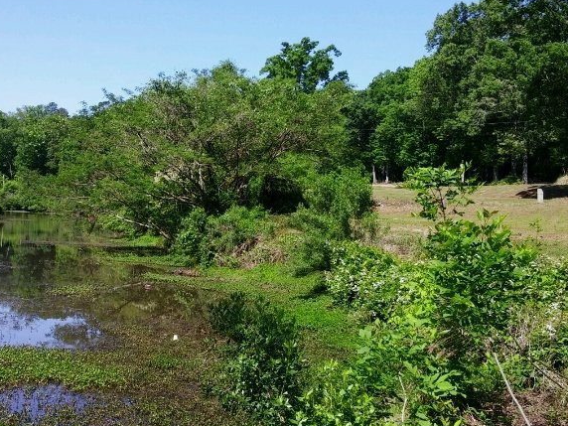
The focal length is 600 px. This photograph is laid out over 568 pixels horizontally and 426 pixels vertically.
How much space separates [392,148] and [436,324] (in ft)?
202

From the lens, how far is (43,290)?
67.2 feet

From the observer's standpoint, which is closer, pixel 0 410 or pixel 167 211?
pixel 0 410

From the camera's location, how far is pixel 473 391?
751cm

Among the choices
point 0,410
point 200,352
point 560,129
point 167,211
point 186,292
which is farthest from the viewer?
point 560,129

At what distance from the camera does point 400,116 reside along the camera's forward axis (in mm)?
63609

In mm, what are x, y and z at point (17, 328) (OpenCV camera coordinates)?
(-6869, 2964, 14939)

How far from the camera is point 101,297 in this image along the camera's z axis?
19.5m

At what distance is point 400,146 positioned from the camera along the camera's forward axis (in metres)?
64.6

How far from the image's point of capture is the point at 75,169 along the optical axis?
3194cm

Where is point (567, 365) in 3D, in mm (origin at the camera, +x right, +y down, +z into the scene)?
(3406, 1849, 7455)

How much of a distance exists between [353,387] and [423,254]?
8459mm

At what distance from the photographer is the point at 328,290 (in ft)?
60.3

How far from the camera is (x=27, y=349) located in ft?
41.5

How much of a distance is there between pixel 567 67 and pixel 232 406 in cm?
3243

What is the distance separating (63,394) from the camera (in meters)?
10.1

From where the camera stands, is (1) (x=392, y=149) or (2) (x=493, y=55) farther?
(1) (x=392, y=149)

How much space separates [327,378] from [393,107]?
6043 centimetres

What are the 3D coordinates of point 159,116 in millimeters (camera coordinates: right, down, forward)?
(-5975, -4598, 28409)

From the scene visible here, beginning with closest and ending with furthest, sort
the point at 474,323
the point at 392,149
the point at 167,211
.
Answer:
1. the point at 474,323
2. the point at 167,211
3. the point at 392,149

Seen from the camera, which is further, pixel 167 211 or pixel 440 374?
pixel 167 211

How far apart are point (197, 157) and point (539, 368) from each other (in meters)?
22.0

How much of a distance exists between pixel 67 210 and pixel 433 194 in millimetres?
30102
